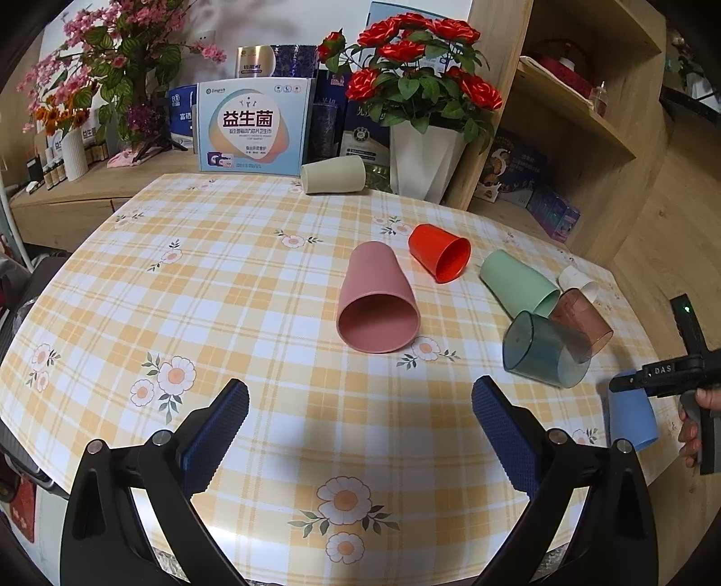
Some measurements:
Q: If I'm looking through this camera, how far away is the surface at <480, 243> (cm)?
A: The range from the camera to the surface at <480, 243> is 46.5 centimeters.
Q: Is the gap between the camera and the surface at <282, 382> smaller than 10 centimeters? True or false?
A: false
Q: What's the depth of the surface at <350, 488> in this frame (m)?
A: The surface at <350, 488> has a depth from the camera of 0.169 meters.
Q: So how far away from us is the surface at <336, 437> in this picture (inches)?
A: The surface at <336, 437> sits 7.8 inches from the camera.
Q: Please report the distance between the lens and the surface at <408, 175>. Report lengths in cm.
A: The surface at <408, 175> lies at roughly 52.9 centimeters from the camera.
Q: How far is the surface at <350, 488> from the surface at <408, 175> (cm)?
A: distance from the surface at <350, 488> to the surface at <408, 175> is roughly 54.6 centimeters
